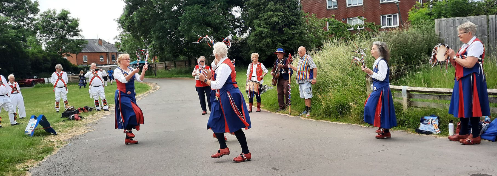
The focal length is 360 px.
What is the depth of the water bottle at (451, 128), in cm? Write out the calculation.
Edges: (450, 120), (451, 135)
Physical size ≈ 27.8 cm
Size in pixels = sqrt((451 - 450)^2 + (135 - 120)^2) = 15 px
Distance = focal length * physical size / size in pixels = 360 * 27.8 / 15 = 667.2 cm
